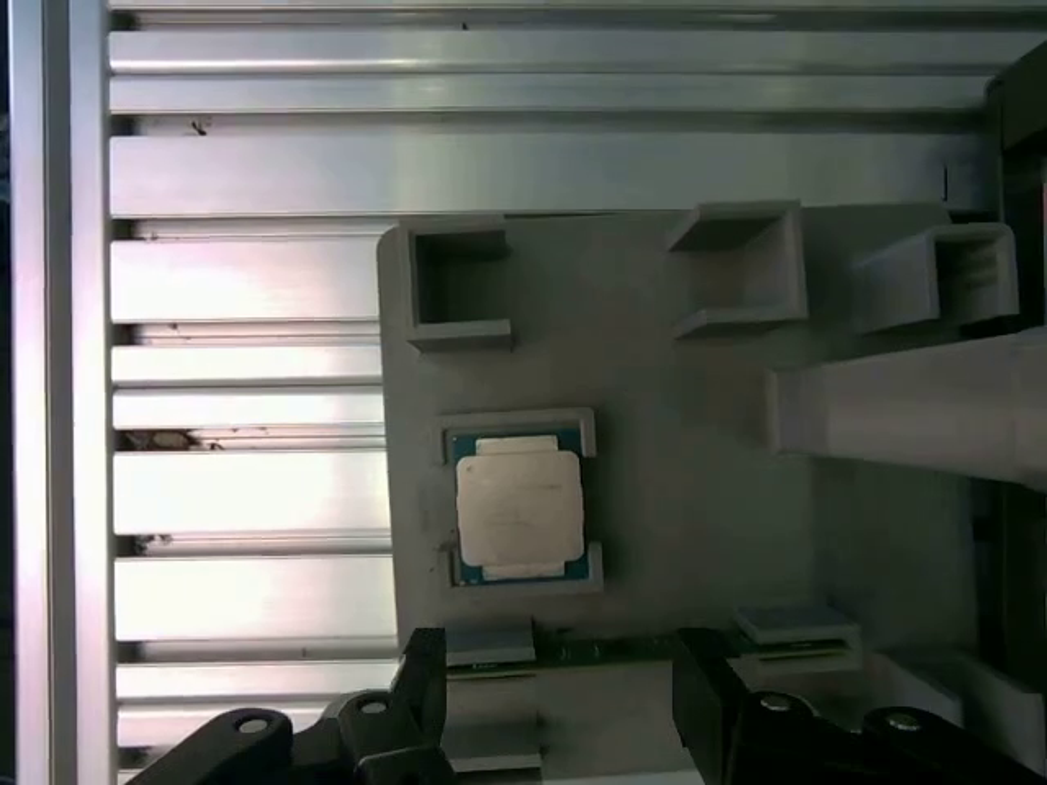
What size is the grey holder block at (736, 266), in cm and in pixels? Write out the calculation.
Physical size: about 3.9 cm
Opposite edges: (731, 204), (741, 326)
Size in the image = sqrt((741 - 731)^2 + (326 - 204)^2) = 122 px
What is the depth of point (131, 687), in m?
0.242
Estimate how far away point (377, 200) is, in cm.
24.4
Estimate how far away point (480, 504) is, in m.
0.223
